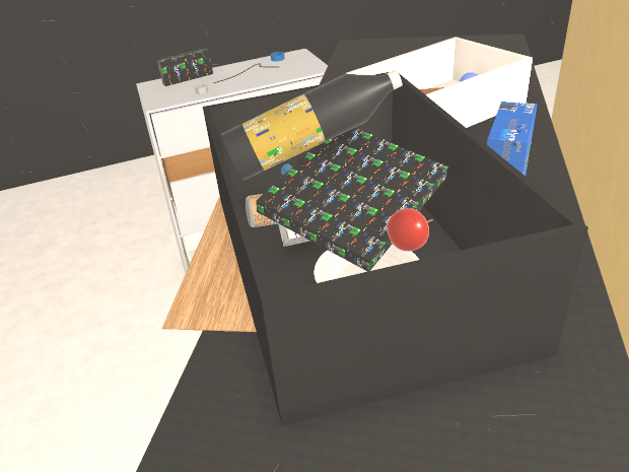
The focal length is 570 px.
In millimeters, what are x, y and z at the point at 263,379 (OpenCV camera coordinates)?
(-75, 208, 832)

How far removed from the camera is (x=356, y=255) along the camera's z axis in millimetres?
838

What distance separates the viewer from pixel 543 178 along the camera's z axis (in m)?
1.226

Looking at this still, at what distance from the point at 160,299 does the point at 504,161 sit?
177.2cm

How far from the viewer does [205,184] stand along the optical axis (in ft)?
5.957

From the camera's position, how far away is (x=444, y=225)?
3.561ft

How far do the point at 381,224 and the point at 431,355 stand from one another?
0.695 ft

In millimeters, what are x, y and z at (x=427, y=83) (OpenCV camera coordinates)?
(319, -431, 1649)

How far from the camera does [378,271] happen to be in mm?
666

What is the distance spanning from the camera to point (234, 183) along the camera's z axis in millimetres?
1212

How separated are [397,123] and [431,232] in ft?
0.862

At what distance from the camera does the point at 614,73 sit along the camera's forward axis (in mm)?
1429

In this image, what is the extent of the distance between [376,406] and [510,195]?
1.156ft

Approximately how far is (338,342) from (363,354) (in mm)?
45

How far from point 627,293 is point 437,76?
0.767 metres

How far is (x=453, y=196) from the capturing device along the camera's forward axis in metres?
1.020

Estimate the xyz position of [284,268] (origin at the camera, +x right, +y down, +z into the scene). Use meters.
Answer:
(-0.054, 0.058, 1.031)

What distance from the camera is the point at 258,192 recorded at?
1.240 m
